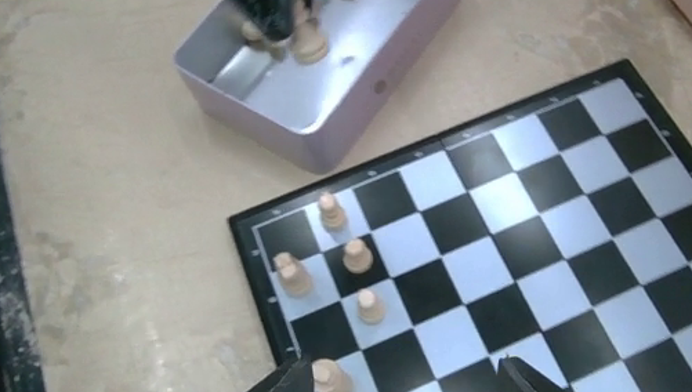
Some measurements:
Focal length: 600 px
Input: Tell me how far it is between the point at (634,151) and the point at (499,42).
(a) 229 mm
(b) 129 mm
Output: b
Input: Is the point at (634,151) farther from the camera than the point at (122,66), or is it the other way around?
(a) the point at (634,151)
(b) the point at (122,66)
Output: b
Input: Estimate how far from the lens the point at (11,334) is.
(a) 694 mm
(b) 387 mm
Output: b
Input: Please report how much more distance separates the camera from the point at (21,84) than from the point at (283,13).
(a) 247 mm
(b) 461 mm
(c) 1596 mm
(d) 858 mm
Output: a
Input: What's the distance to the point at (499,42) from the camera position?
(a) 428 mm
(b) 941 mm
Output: a
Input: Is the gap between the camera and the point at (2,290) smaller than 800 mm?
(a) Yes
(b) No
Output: a
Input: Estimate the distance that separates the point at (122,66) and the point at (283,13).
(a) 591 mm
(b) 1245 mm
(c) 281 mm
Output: c
